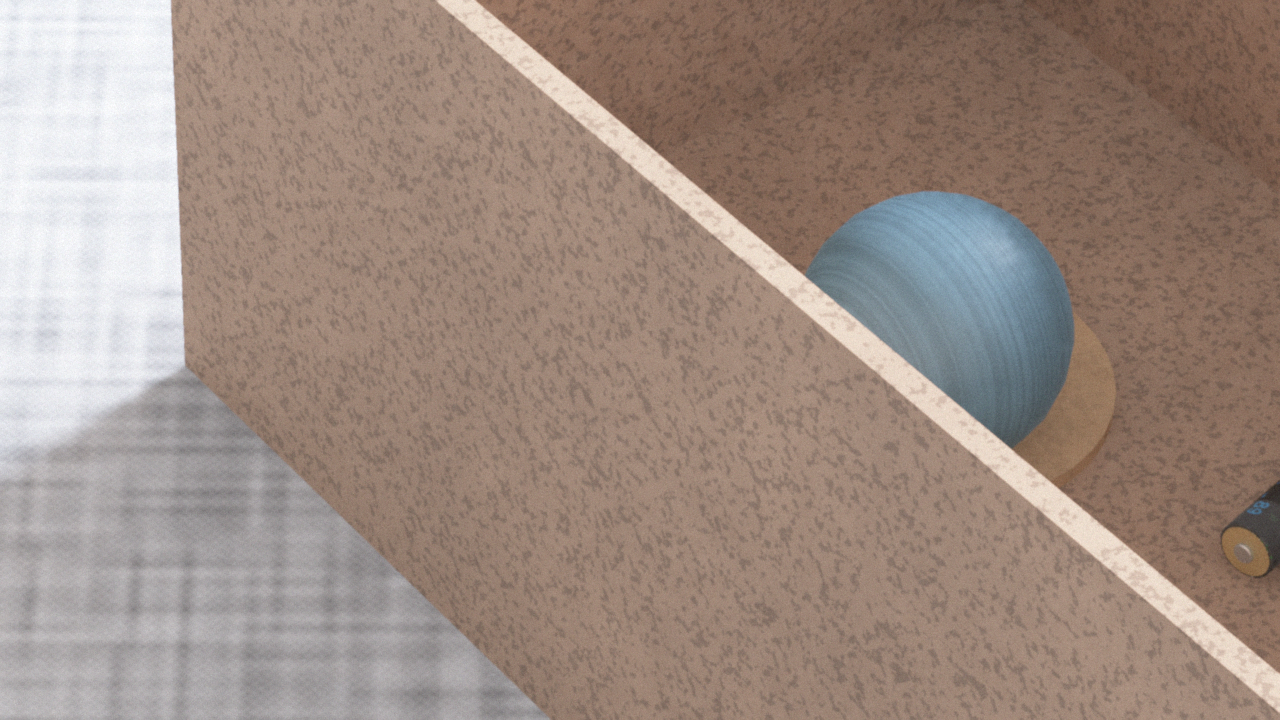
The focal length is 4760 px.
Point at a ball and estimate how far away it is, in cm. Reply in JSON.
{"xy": [958, 302], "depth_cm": 105.3}
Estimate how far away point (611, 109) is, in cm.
116.3
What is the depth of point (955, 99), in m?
1.205
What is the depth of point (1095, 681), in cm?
85.7
